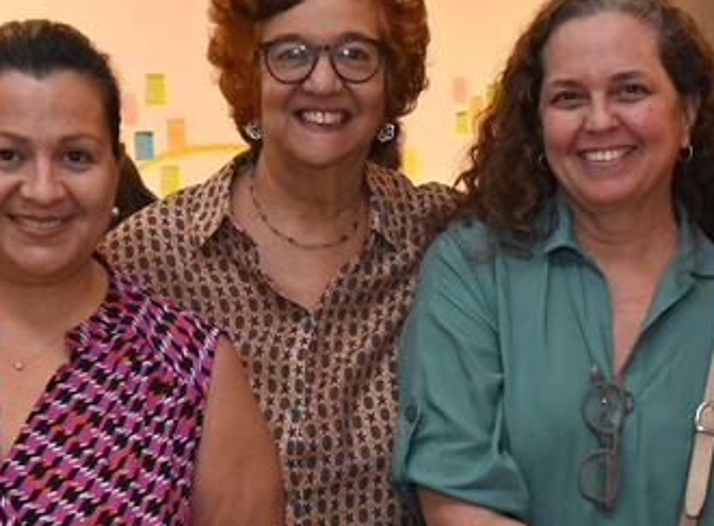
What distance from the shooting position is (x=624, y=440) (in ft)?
7.15

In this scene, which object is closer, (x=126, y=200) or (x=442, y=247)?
(x=442, y=247)

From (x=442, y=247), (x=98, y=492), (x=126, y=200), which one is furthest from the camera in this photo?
(x=126, y=200)

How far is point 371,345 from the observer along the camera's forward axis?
7.96ft

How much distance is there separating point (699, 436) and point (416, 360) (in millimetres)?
385

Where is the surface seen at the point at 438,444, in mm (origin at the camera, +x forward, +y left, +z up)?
(2197, -103, -231)

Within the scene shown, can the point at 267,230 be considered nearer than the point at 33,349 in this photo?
No

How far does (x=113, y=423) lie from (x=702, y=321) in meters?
0.78

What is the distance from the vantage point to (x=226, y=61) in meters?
2.55

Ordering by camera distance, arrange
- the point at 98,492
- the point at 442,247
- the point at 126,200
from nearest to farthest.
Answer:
the point at 98,492 < the point at 442,247 < the point at 126,200

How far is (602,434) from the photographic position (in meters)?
2.18

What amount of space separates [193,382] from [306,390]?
342mm

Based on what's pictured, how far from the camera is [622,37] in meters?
2.27

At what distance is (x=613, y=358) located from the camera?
7.35 ft

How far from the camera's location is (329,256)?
248 centimetres

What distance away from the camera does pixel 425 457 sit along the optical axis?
2.20 meters

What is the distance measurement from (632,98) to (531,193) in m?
0.20

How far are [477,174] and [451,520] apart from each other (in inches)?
20.4

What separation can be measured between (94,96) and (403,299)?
620 millimetres

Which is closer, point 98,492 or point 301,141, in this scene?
point 98,492

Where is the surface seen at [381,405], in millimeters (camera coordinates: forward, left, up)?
(2402, -35, -198)

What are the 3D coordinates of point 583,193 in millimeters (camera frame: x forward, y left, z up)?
(2265, -296, 91)

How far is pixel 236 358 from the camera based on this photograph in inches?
83.3
